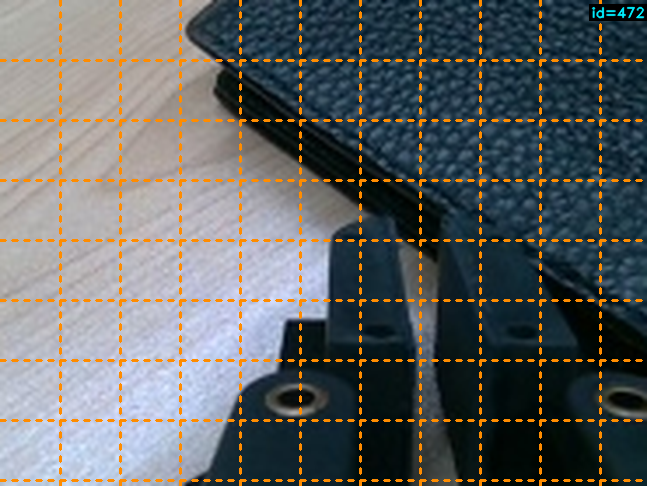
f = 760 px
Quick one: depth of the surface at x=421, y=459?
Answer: 9.3 centimeters
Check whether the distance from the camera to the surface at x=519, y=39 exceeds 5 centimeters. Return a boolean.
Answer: true
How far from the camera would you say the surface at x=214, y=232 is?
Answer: 12.9 centimeters
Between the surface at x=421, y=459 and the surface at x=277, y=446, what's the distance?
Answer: 3.6 centimeters
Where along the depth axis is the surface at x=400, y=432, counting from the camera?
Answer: 7.5 centimeters
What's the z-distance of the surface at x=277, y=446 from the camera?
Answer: 6.3 centimeters
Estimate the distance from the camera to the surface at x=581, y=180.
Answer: 9.5 centimeters
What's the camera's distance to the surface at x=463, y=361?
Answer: 8.0 centimeters
